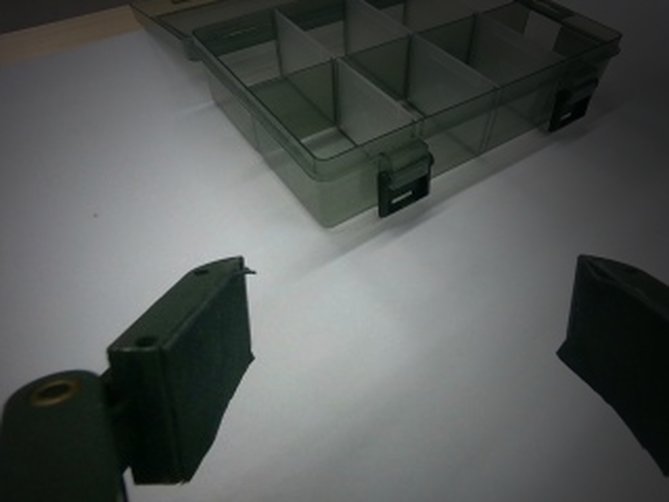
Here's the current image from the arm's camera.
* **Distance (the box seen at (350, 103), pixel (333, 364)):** 5.1in
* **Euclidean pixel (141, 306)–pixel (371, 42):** 7.7in
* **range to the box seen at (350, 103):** 9.0in
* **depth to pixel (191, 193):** 9.0in
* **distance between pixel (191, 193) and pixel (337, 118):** 3.3in
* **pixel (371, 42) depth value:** 10.6in
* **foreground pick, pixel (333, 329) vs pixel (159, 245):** pixel (333, 329)
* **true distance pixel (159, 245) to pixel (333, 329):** 3.5in
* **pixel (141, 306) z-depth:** 7.4in
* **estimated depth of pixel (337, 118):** 9.6in
